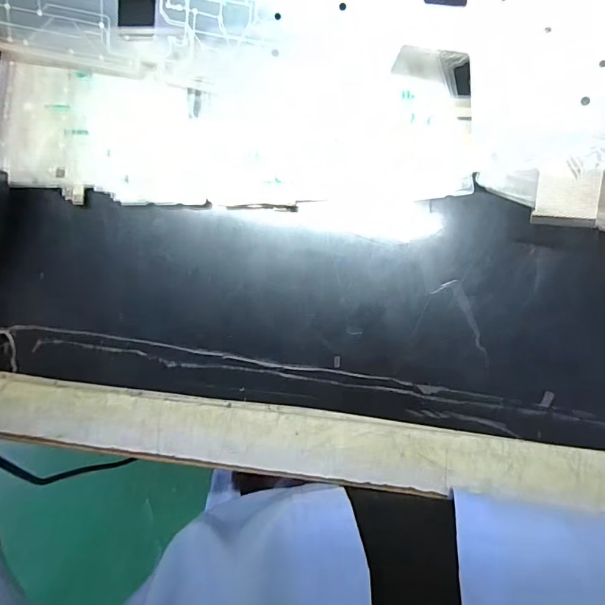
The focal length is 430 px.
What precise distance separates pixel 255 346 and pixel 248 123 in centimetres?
14.0

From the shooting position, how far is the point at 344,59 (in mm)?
241

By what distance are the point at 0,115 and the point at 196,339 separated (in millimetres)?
192

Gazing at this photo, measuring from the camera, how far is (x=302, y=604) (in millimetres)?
202

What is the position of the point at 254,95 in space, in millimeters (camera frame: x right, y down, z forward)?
(-29, -131, 262)

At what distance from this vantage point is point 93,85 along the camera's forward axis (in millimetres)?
281

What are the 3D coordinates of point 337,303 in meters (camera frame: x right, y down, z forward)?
(0.023, -0.001, 0.270)

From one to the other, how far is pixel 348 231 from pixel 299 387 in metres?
0.10

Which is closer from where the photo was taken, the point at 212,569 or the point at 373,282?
the point at 212,569

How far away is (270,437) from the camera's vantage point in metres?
0.28

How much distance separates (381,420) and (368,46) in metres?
0.23

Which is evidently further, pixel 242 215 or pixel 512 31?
pixel 242 215

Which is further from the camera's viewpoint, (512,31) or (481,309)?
(481,309)

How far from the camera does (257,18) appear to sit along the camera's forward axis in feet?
0.81

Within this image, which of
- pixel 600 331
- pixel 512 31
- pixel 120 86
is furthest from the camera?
pixel 120 86

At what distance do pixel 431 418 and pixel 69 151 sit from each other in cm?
28.2

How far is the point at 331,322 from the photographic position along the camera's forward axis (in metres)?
0.27

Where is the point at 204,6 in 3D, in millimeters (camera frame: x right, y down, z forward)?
(-58, -179, 249)

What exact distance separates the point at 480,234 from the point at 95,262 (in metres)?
0.24

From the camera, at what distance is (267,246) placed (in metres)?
0.27

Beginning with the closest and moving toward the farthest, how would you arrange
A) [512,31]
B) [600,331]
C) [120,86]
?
[512,31], [600,331], [120,86]

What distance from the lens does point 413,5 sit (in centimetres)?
21.9

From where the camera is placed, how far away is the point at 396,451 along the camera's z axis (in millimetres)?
270
